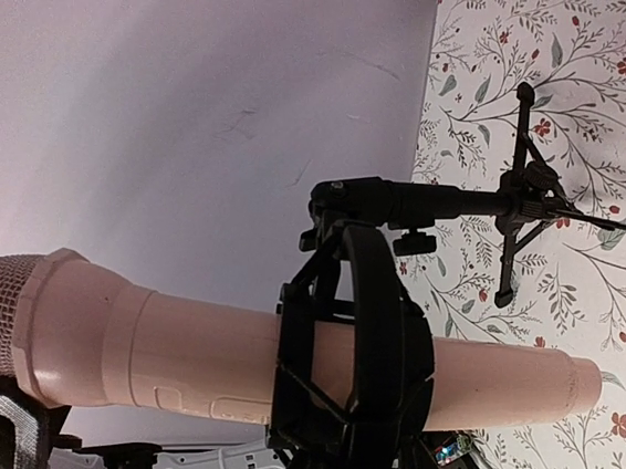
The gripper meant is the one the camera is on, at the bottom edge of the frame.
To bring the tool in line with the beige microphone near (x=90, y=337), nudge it left.
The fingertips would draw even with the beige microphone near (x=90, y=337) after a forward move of 6 mm.
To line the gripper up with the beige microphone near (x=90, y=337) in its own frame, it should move 74 mm to the left and 33 mm up.
